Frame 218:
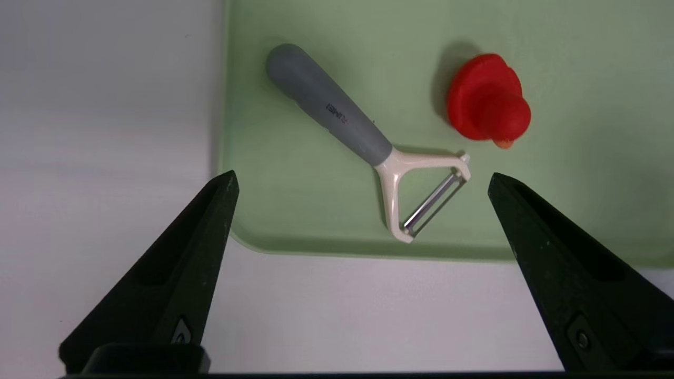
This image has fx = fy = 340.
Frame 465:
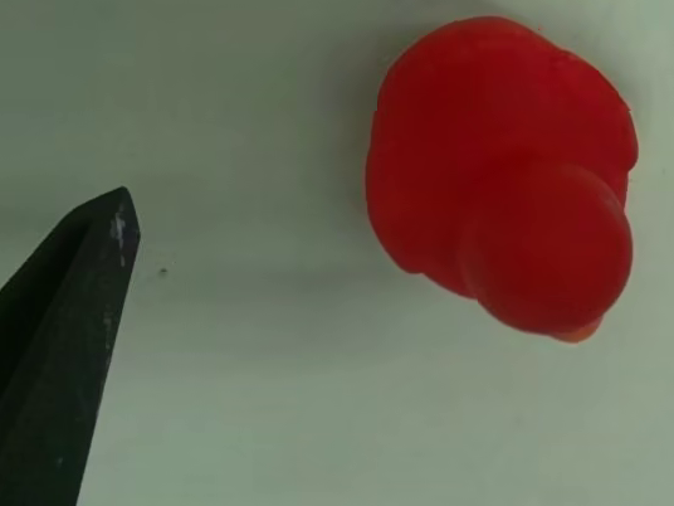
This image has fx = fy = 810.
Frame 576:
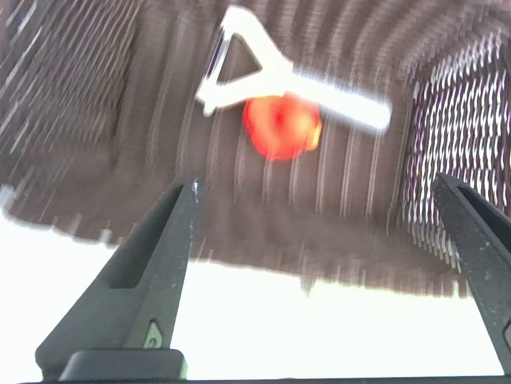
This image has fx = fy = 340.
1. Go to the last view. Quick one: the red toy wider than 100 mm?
No
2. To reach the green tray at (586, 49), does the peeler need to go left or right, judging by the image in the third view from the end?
right
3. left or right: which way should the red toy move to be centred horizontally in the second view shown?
left
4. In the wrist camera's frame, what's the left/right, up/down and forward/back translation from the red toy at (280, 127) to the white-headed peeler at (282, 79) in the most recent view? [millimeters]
right 2, up 38 and forward 1
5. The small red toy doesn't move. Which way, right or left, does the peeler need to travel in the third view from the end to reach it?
right
